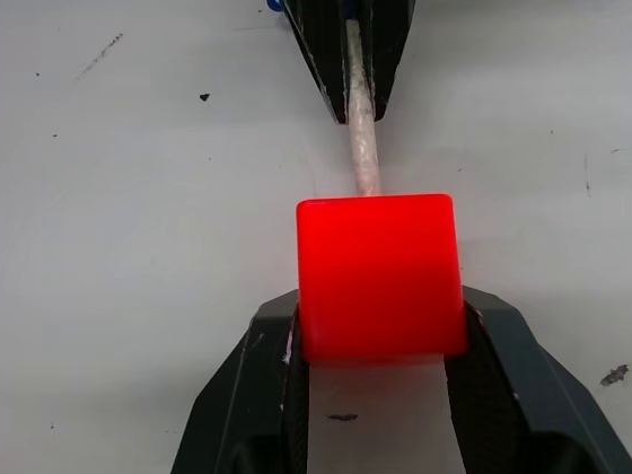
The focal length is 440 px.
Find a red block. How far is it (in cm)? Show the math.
Pixel: (379, 275)
Edges: (375, 196), (385, 357)
Span in the image = sqrt((385 - 375)**2 + (357 - 196)**2) = 161 px
Real span ~ 2.8 cm
Distance from the camera = focal length * real span / span in the image = 440 * 2.8 / 161 = 7.7 cm
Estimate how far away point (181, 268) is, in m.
0.102
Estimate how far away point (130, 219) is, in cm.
10.6
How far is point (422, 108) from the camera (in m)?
0.113
